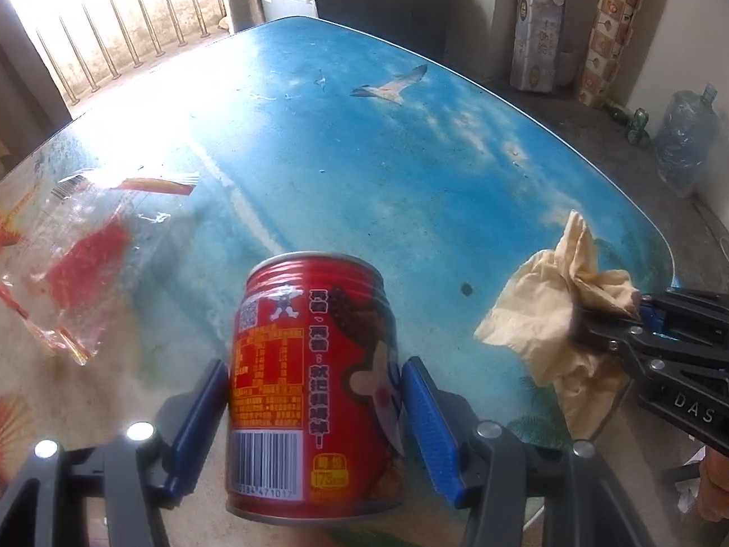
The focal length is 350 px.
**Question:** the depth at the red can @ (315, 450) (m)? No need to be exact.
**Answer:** 0.09 meters

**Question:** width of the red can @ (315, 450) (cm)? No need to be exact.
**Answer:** 5 centimeters

